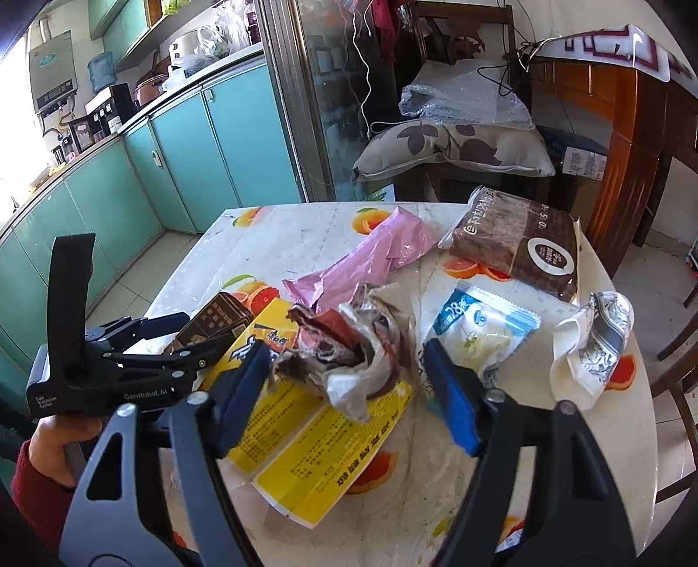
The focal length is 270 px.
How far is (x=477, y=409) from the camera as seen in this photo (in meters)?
0.069

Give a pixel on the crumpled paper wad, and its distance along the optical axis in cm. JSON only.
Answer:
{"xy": [349, 349], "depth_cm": 10.4}

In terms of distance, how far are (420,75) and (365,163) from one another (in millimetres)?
389

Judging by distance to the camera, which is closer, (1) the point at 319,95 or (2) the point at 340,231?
(2) the point at 340,231

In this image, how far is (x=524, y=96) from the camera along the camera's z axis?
2.231 ft

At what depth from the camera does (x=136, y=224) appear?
1.224m

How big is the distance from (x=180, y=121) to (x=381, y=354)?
45.18 inches

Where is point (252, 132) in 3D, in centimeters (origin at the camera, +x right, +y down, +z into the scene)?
(-30.2, -44.9, 73.6)

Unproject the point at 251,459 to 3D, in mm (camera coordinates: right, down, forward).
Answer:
(-47, 92, 103)

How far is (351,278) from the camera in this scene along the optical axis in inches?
8.65

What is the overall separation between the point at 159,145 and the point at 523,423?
4.555ft

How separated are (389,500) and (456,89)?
75.1 centimetres

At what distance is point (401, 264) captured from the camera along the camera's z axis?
24.3 centimetres

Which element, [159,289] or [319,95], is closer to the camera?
[319,95]

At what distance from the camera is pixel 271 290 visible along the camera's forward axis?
25.5cm

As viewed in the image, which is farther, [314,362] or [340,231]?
[340,231]

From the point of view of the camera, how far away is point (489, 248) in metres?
0.222

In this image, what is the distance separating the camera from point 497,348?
15.4 centimetres
